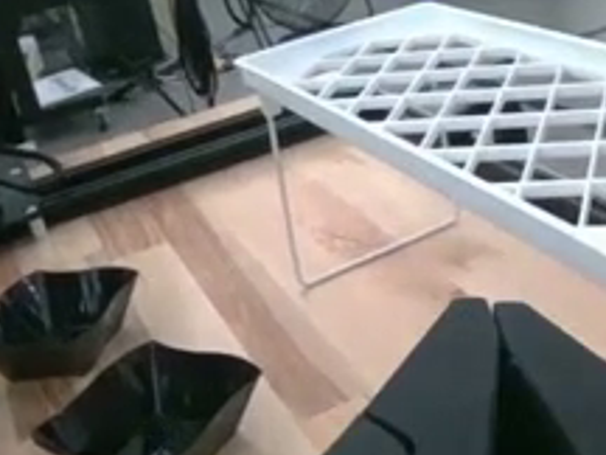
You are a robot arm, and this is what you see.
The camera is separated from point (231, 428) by 0.468m.
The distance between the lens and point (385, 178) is 0.721m.
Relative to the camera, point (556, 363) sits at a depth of 0.083m.
